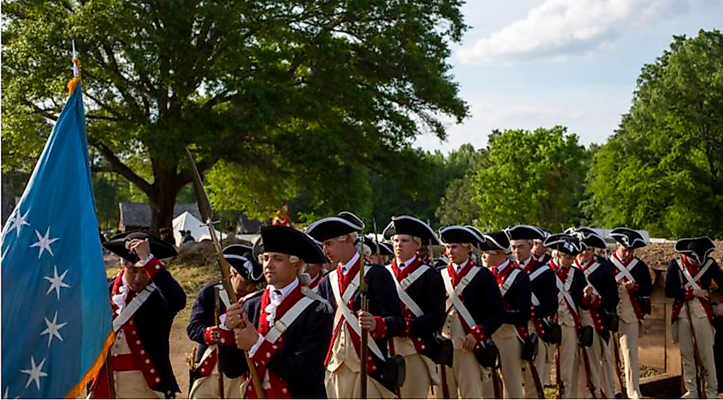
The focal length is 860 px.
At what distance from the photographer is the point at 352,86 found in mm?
27266

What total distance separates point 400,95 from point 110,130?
9.56 m

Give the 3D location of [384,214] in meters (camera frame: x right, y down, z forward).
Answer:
(1.84, 1.16, 68.25)

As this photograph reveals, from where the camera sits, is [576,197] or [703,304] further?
[576,197]

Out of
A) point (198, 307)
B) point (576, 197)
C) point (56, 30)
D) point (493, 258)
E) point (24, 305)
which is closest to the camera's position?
point (24, 305)

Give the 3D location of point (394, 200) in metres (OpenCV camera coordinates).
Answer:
(2.72, 0.00, 69.69)

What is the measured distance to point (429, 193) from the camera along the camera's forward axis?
29.9m

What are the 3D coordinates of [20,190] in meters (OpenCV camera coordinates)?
(-13.62, -0.38, 34.16)

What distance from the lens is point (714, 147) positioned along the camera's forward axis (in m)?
43.4

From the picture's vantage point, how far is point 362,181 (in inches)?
1117

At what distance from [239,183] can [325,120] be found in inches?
265

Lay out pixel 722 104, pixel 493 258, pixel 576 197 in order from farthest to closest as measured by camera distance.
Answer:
1. pixel 576 197
2. pixel 722 104
3. pixel 493 258

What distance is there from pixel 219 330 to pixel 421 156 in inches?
1019

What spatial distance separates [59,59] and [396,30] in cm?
1071

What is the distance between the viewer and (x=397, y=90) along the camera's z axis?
29094 millimetres

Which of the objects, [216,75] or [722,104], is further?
[722,104]

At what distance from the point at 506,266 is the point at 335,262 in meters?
2.88

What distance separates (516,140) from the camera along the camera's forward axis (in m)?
58.8

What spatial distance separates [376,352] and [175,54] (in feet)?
68.8

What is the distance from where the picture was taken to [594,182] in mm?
49562

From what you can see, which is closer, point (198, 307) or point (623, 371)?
point (198, 307)

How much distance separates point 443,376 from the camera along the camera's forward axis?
8.14 meters

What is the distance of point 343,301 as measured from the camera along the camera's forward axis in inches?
251
